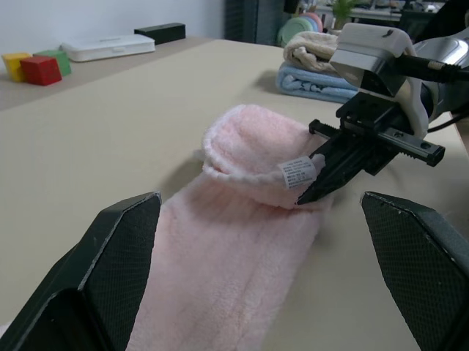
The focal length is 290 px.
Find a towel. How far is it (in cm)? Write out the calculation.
Pixel: (295, 82)
Edge pixels: (313, 98), (319, 73)
Size in pixels = sqrt((319 - 313)**2 + (98 - 73)**2) = 26 px
Physical size ~ 4.3 cm
Depth = focal length * physical size / size in pixels = 290 * 4.3 / 26 = 48.0 cm
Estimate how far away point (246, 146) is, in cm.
28.1
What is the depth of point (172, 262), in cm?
19.5
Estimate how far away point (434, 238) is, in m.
0.066
